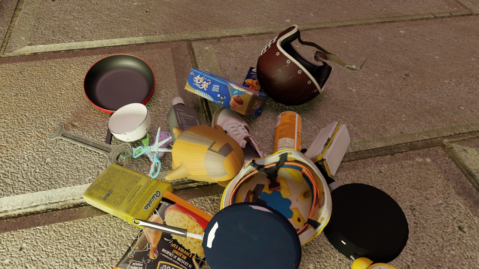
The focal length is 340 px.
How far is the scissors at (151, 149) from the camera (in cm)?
86.9
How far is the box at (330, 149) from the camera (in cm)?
94.5
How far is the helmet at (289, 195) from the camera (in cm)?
77.9
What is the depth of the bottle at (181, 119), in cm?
98.7
